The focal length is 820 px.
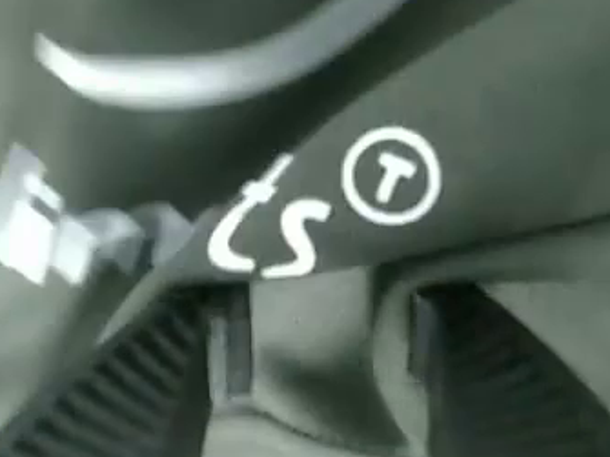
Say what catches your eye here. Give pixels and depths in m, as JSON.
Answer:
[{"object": "olive shirt", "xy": [592, 132], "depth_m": 0.132}]

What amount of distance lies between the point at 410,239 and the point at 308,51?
1.41 inches

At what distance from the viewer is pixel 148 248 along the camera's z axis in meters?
0.150

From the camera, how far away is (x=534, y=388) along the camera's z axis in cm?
11.1

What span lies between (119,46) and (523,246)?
0.075m

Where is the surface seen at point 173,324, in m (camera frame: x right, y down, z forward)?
(-0.020, 0.015, 0.127)

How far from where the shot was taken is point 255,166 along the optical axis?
5.58 inches

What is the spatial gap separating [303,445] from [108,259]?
5.0 cm

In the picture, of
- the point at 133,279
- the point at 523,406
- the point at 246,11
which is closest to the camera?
the point at 523,406

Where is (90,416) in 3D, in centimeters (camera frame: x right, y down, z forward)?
(-2.7, 2.4, 10.7)

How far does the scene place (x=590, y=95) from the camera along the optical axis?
0.129 meters

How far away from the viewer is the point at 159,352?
121 millimetres

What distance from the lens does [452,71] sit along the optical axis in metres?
0.130

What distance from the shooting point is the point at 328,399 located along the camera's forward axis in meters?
0.156

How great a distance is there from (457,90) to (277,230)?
0.038m

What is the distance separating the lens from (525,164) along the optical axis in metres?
0.134

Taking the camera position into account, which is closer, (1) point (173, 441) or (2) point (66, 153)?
(1) point (173, 441)

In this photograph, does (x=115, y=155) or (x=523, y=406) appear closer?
(x=523, y=406)
